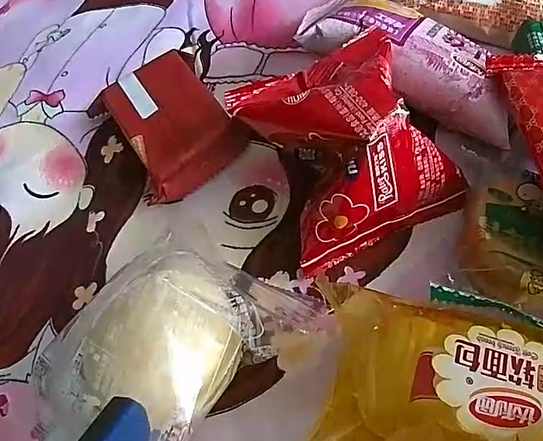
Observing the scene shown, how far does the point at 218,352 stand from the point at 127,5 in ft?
0.792

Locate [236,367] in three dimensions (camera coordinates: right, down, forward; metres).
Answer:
(-0.012, 0.047, 0.149)

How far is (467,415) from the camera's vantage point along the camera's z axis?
105mm

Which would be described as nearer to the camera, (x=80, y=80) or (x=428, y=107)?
(x=428, y=107)

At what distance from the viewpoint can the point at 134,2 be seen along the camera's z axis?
0.919 ft

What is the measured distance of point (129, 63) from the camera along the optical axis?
0.819ft

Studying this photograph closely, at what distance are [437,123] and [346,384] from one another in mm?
131

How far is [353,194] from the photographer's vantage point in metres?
0.154

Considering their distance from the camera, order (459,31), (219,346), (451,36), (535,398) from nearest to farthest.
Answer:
(535,398) → (219,346) → (451,36) → (459,31)

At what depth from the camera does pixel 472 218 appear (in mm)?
160

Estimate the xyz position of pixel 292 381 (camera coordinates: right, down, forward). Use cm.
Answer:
(0.7, 5.5, 15.9)

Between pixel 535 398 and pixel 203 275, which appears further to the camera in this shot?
pixel 203 275

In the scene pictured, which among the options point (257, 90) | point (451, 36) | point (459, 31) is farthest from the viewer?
point (459, 31)

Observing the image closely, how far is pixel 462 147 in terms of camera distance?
18.9cm

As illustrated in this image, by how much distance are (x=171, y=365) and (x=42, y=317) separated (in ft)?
0.289

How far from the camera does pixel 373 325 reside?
124 mm

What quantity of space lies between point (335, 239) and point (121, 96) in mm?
122

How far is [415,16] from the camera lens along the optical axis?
193mm

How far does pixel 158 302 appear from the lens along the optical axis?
0.141 meters

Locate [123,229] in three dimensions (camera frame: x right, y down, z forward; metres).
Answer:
(-0.066, 0.003, 0.204)

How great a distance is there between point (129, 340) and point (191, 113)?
10.3cm

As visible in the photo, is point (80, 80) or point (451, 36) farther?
point (80, 80)

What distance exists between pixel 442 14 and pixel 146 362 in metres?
0.211
